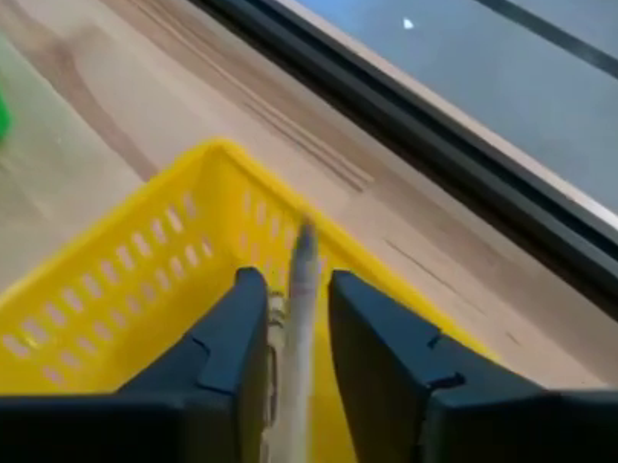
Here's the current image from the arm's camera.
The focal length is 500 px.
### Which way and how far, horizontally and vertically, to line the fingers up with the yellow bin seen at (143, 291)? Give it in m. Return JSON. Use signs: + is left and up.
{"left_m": 0.053, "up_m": -0.037}

